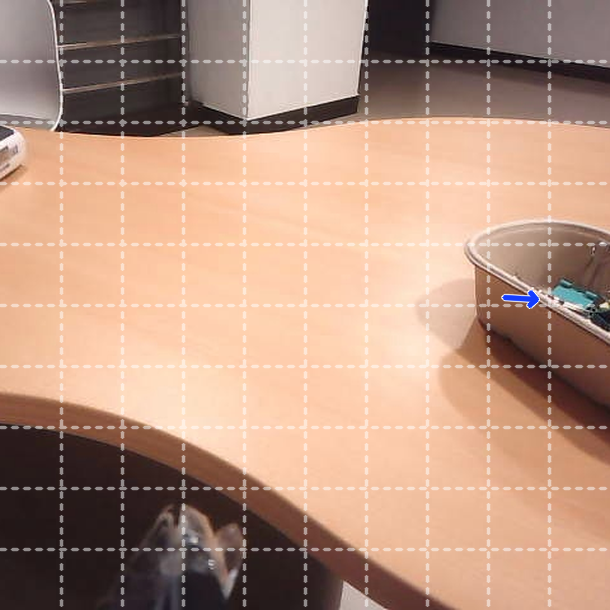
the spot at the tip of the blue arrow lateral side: Right.
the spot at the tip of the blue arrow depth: 12.5 inches.
